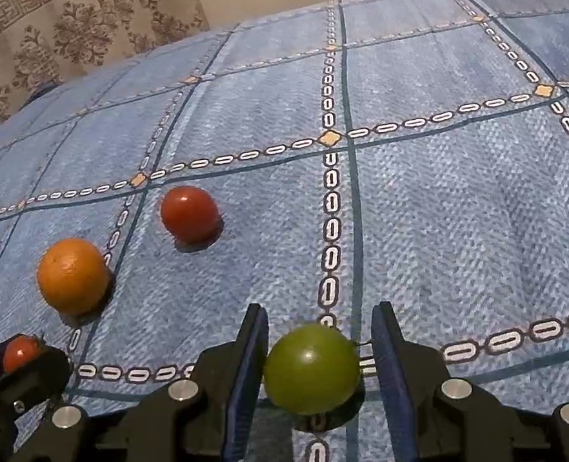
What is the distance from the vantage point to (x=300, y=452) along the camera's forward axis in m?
0.115

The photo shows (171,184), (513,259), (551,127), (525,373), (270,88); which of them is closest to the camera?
(525,373)

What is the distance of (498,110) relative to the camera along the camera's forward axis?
18.3 cm

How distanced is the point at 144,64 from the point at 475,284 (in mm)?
427

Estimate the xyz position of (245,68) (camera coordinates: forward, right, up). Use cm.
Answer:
(31.5, -3.5, 13.6)

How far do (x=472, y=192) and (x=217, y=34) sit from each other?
38.1cm

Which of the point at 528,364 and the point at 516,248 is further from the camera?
the point at 516,248

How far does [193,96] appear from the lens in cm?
30.4

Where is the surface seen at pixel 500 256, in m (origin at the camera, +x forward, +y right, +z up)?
(0.135, 0.081, -0.010)

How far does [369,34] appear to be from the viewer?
0.300 m

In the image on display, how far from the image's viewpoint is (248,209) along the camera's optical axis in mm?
199

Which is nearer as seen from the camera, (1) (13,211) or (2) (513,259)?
(2) (513,259)

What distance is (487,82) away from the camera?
203 mm

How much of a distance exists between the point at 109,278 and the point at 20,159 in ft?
0.810

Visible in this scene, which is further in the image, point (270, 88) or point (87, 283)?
point (270, 88)

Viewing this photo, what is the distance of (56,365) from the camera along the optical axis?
150 mm

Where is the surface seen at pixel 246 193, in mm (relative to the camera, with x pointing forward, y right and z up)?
(207, -20, 19)

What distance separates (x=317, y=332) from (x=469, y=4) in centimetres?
33.6

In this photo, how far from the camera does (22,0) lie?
486 mm

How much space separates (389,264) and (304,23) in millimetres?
310

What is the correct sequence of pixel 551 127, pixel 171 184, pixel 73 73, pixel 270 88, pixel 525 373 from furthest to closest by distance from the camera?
pixel 73 73 → pixel 270 88 → pixel 171 184 → pixel 551 127 → pixel 525 373

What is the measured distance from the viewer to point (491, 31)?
24.1 centimetres

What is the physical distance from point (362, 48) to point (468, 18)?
0.325 ft
